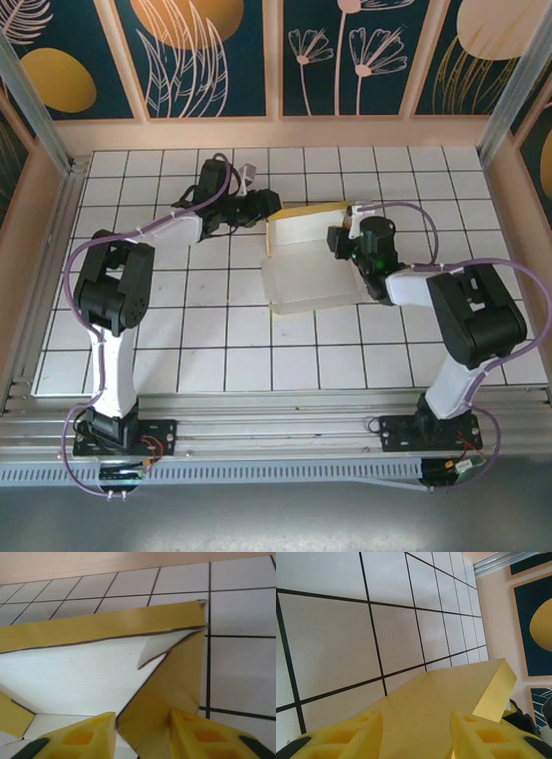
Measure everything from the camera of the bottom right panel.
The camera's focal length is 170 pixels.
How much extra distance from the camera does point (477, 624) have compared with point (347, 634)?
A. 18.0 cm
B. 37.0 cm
B
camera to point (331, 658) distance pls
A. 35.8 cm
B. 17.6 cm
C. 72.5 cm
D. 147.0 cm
B
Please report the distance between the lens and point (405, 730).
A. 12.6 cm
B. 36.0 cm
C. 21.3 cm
A
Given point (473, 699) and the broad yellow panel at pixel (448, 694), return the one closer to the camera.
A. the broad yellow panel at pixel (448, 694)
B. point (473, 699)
B
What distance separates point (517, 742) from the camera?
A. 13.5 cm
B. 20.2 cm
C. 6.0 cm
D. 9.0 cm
C
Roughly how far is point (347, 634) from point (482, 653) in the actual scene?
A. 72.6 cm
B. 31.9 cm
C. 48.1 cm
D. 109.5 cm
C
